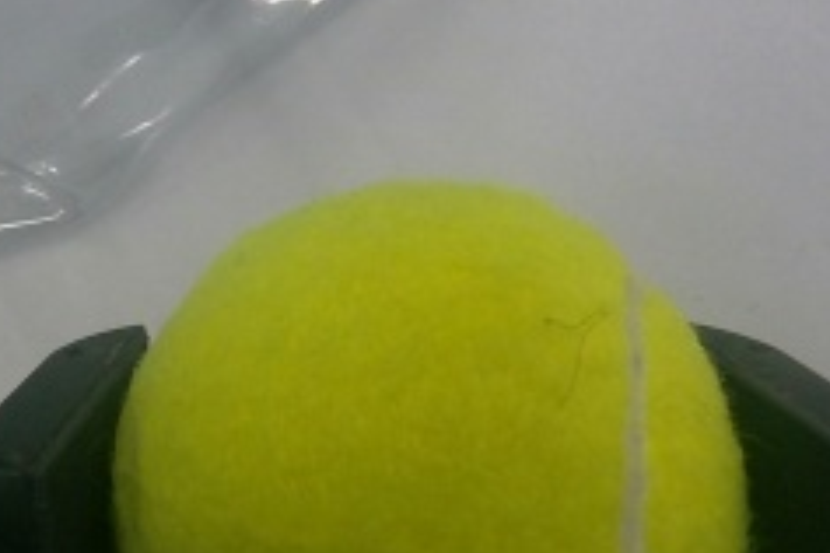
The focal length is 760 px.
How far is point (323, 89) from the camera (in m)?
0.188
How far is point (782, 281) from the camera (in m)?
0.154
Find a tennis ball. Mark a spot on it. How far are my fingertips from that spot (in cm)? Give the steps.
Where the fingertips would meet: pixel (412, 435), depth ≈ 11.2 cm
Tennis ball: pixel (432, 481), depth ≈ 6.6 cm
Forward = object depth - fingertip depth = 6.6 - 11.2 = -4.6 cm
Right of the fingertips ≈ -0.2 cm
Down from the fingertips ≈ 0.1 cm
Total distance = √(forward² + right² + down²) = √((-4.6)² + (-0.2)² + 0.1²) = 4.6 cm
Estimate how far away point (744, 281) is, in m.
0.156
